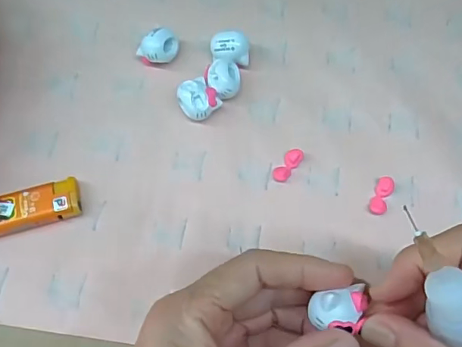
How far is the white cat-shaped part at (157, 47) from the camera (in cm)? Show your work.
Edge pixels: (137, 47), (179, 47)
Physical size ≈ 2.7 cm
Size in pixels = 179 − 137 = 42 px
Focal length ≈ 470 px
Depth = focal length × physical size / size in pixels = 470 × 2.7 / 42 = 30.2 cm
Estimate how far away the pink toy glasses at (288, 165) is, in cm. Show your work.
Edge pixels: (300, 149), (275, 181)
Physical size ≈ 2.5 cm
Size in pixels = √((300 − 275)² + (181 − 149)²) = 41 px
Depth = focal length × physical size / size in pixels = 470 × 2.5 / 41 = 28.7 cm
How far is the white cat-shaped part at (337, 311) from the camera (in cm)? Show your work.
Edge pixels: (307, 307), (367, 307)
Physical size ≈ 2.6 cm
Size in pixels = 367 − 307 = 60 px
Depth = focal length × physical size / size in pixels = 470 × 2.6 / 60 = 20.4 cm
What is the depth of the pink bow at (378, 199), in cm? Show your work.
Edge pixels: (389, 176), (374, 214)
Physical size ≈ 2.4 cm
Size in pixels = √((389 − 374)² + (214 − 176)²) = 41 px
Depth = focal length × physical size / size in pixels = 470 × 2.4 / 41 = 27.5 cm
